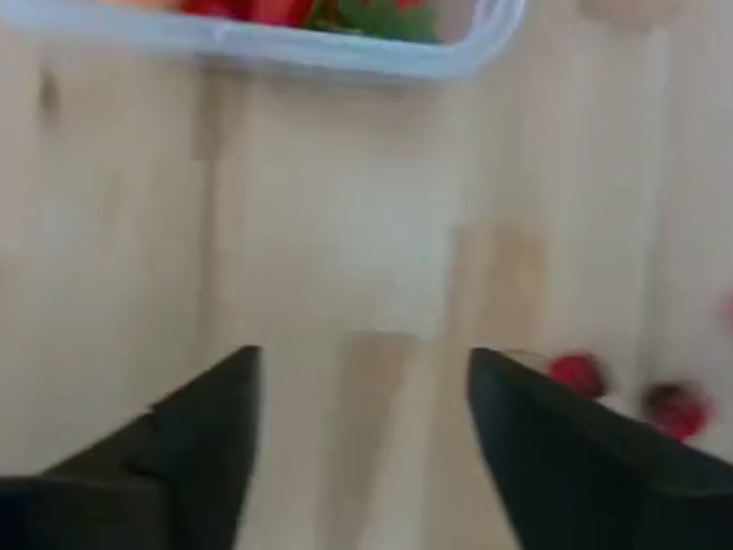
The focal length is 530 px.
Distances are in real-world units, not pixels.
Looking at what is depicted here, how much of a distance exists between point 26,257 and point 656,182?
28.9cm

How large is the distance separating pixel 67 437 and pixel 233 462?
17.7cm

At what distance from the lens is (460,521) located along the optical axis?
9.92 inches

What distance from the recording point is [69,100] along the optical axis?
8.19 inches

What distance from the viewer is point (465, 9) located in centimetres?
23.1

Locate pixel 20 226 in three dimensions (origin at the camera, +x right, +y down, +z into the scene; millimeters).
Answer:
(-144, -20, 207)

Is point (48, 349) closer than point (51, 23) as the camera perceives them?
No

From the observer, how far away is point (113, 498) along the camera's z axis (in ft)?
0.14

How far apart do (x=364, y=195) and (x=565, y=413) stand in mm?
160

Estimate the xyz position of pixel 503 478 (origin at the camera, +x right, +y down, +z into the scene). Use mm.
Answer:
(23, 35, 93)

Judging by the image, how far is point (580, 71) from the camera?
0.26m

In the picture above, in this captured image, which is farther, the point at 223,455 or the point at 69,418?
the point at 69,418

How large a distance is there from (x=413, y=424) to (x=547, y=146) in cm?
14.6

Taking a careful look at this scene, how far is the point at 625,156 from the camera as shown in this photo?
10.45 inches

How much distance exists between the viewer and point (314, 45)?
171 mm

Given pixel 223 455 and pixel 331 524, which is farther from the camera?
pixel 331 524

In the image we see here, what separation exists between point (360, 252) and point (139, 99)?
0.11 metres

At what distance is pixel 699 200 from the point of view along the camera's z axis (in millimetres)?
270

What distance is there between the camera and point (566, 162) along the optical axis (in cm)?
26.2

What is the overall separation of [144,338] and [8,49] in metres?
0.13

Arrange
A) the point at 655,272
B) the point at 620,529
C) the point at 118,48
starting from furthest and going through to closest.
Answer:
the point at 655,272, the point at 118,48, the point at 620,529

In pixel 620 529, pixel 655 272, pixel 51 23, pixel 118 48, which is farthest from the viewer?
pixel 655 272

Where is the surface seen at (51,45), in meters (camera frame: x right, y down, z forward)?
(-0.130, -0.095, 0.207)
